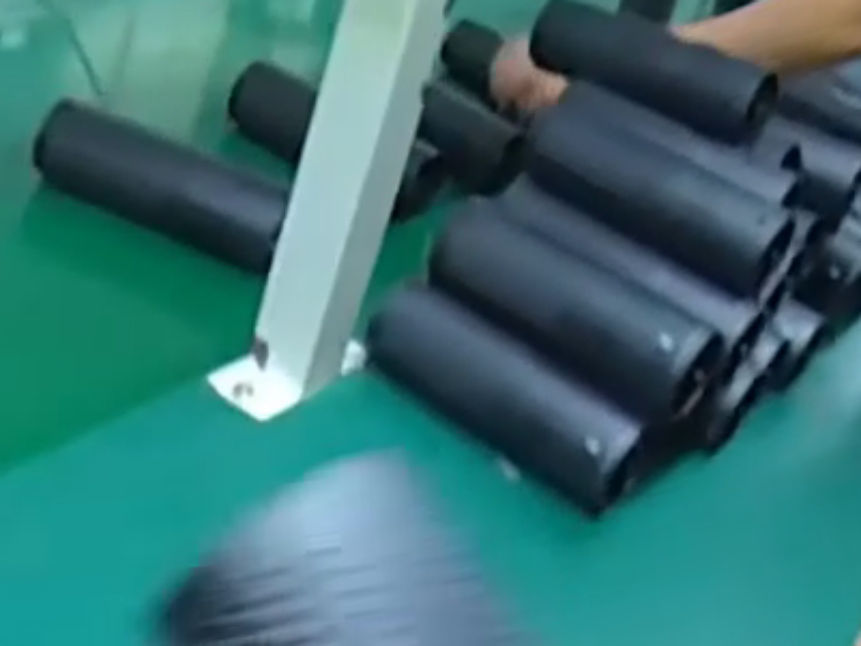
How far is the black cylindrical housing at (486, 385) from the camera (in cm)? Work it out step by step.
Opposite edges: (376, 310), (629, 478)
Physical size ≈ 16.5 cm
Size in the image = √((629 − 376)² + (478 − 310)²) = 304 px
Focal length ≈ 1300 px
Depth = focal length × physical size ÷ size in the image = 1300 × 16.5 ÷ 304 = 70.6 cm
